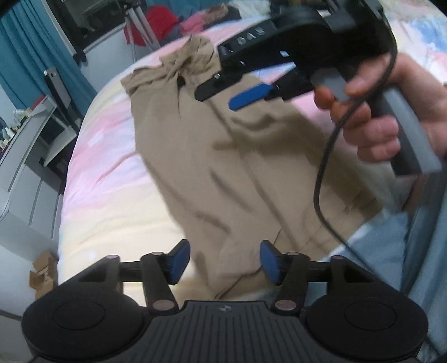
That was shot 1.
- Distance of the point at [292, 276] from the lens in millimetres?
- It's about 81 millimeters away.
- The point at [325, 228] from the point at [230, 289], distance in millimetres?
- Looks like 120 millimeters.
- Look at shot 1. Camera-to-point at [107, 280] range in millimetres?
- The camera is 73 millimeters from the point at [107, 280].
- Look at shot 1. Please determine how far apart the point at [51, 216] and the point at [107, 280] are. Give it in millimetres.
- Estimated: 1386 millimeters.
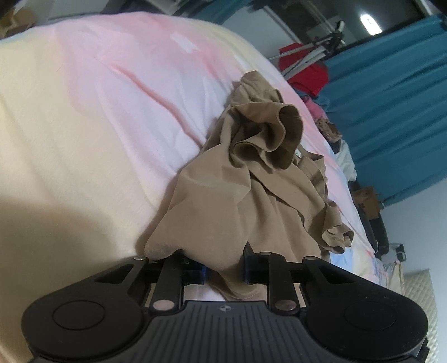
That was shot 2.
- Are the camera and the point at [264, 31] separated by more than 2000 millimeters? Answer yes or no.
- no
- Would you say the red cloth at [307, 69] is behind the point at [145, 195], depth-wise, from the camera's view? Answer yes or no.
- yes
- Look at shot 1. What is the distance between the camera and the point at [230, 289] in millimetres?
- The depth is 199 millimeters.
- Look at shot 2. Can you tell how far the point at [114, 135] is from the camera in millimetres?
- It's about 149 millimeters away.
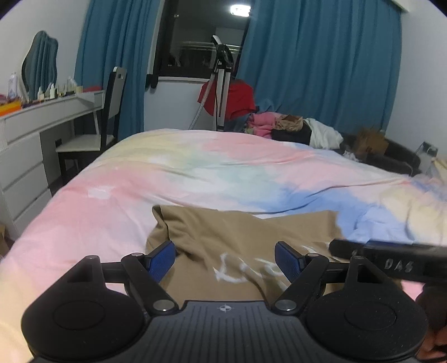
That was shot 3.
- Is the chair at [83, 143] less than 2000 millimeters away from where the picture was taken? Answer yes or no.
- yes
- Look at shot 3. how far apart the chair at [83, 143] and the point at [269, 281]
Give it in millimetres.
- The distance is about 1717 millimeters.
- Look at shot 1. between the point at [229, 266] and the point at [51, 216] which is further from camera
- The farther one is the point at [51, 216].
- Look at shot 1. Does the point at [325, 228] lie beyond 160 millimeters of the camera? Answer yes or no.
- yes
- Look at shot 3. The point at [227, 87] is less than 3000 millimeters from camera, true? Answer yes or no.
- yes
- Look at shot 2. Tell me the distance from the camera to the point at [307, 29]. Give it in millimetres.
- It's 1265 millimeters away.
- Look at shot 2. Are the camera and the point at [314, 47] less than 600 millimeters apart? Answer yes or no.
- no
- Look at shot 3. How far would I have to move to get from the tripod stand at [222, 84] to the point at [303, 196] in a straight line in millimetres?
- ~956 millimeters
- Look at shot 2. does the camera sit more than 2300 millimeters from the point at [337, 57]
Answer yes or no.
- no
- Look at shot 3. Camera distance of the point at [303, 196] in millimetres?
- Somewhere near 444 millimeters.
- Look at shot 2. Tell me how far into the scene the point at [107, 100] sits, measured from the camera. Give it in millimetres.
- The point at [107, 100] sits about 156 millimeters away.
